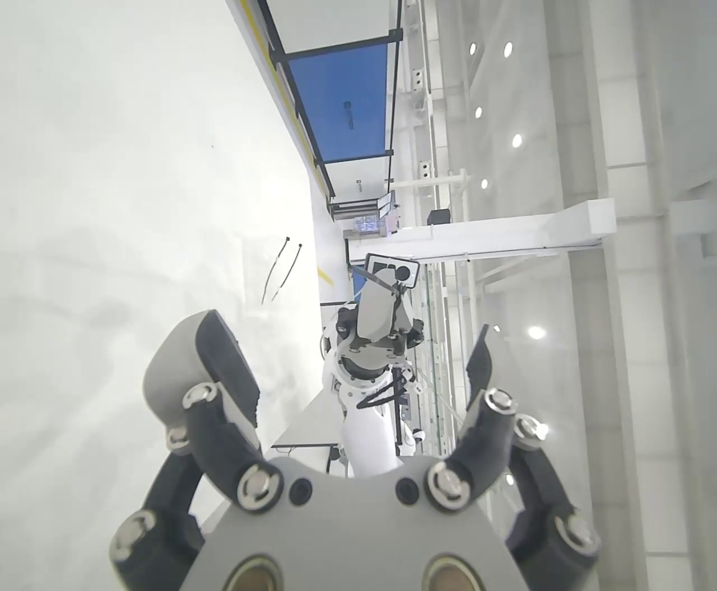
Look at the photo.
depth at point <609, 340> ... 8 ft
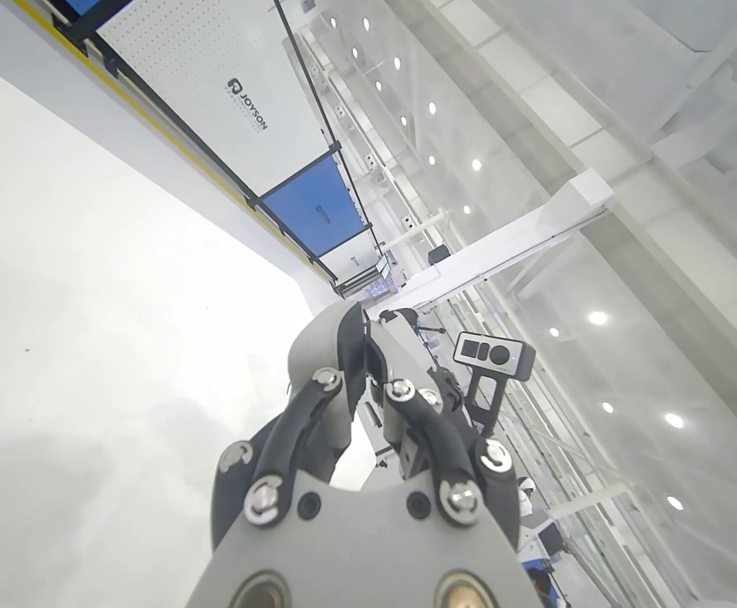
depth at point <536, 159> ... 10 ft
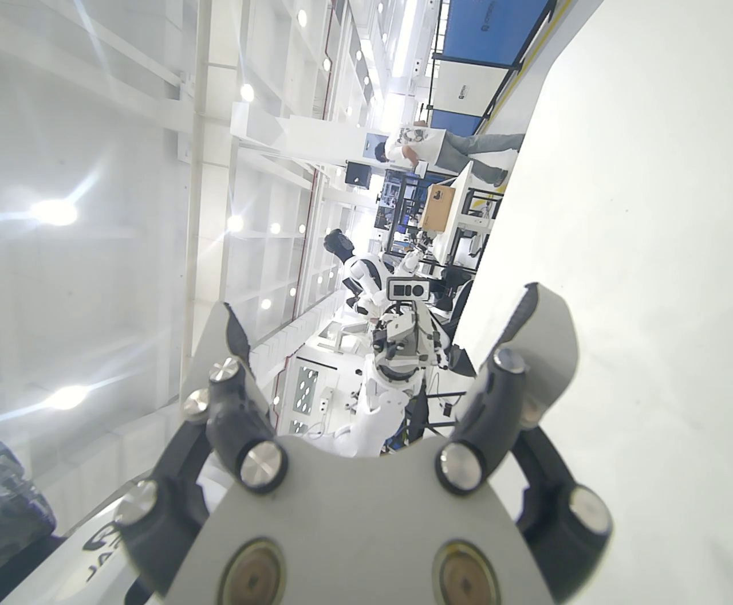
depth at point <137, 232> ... 10 ft
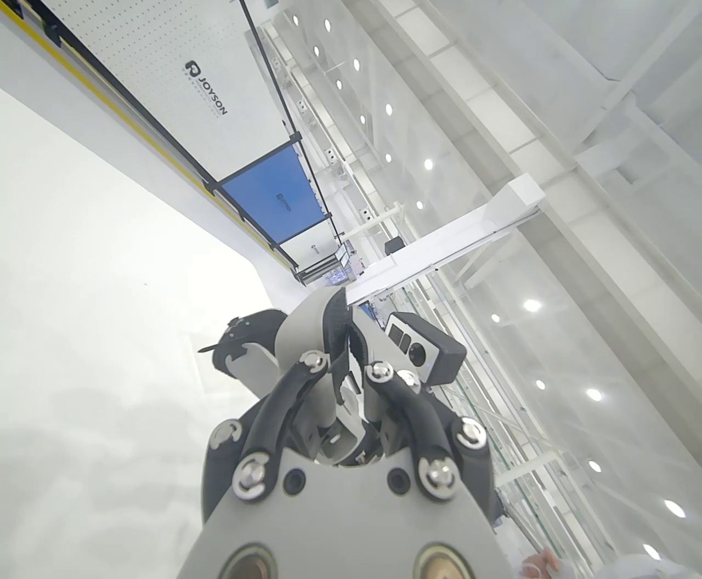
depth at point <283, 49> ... 15 ft
